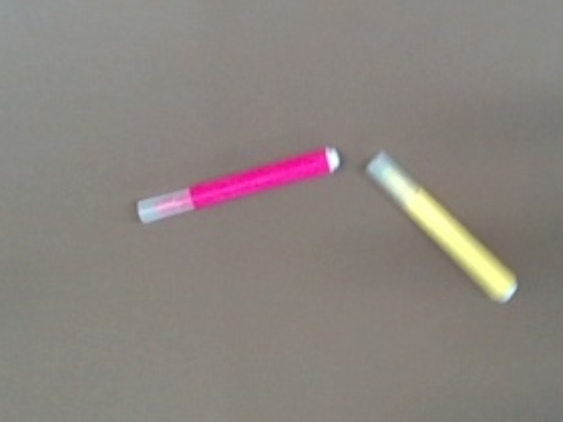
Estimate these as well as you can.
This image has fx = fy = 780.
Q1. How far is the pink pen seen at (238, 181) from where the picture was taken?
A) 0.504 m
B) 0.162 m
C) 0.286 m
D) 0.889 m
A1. A) 0.504 m

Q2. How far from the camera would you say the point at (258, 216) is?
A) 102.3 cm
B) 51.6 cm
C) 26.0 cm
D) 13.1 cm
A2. B) 51.6 cm

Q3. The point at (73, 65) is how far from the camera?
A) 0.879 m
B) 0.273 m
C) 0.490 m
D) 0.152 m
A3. C) 0.490 m

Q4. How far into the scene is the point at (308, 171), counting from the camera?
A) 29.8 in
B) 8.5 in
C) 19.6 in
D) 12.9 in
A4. C) 19.6 in

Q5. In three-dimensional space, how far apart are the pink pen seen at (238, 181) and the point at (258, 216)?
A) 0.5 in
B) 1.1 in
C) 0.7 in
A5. B) 1.1 in

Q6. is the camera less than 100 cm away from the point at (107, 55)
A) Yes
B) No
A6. A) Yes

